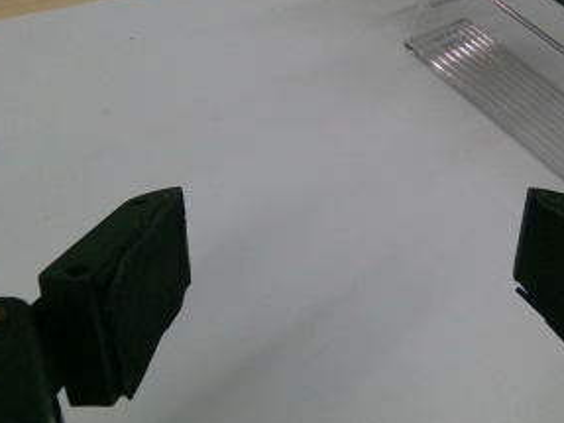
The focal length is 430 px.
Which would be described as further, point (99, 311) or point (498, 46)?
point (498, 46)

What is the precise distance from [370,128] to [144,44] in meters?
0.17

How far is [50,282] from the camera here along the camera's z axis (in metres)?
0.07

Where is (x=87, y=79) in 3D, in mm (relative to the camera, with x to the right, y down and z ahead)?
(-123, -84, 286)

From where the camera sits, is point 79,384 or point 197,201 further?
point 197,201

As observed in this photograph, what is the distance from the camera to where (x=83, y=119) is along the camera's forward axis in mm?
268

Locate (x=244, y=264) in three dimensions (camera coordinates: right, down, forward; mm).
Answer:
(-19, 28, 226)

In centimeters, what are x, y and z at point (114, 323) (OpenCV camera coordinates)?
(-2.7, 1.8, 7.2)

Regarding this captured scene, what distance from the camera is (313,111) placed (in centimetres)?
29.6

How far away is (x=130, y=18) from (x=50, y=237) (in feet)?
0.61

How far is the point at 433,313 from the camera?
222mm

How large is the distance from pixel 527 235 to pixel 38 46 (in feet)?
1.05

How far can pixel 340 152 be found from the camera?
27.8 centimetres

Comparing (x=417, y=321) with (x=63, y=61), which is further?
(x=63, y=61)

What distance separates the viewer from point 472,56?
14.08 inches

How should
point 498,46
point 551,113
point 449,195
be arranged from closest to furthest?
1. point 449,195
2. point 551,113
3. point 498,46

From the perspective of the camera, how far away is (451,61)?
0.35 m

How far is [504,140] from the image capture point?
1.002 feet

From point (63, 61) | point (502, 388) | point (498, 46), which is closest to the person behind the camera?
point (502, 388)

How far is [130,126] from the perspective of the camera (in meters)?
0.27

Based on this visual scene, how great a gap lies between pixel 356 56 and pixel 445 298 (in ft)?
0.68

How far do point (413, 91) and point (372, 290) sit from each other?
0.575ft

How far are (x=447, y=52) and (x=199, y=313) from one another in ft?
0.98
